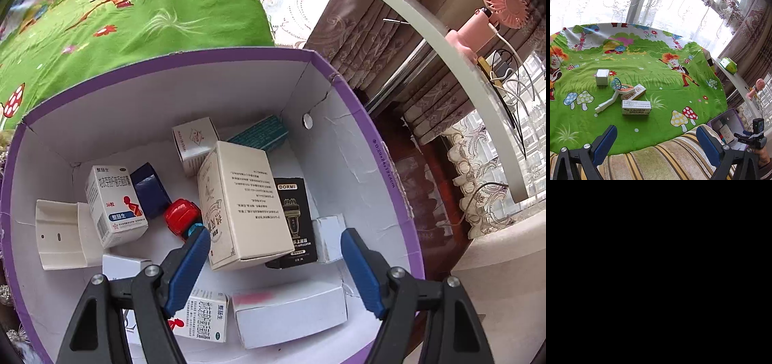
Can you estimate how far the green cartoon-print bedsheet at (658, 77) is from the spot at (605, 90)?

206 mm.

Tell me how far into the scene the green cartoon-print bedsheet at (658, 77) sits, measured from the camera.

384 mm.

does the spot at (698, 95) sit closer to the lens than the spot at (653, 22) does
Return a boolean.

True

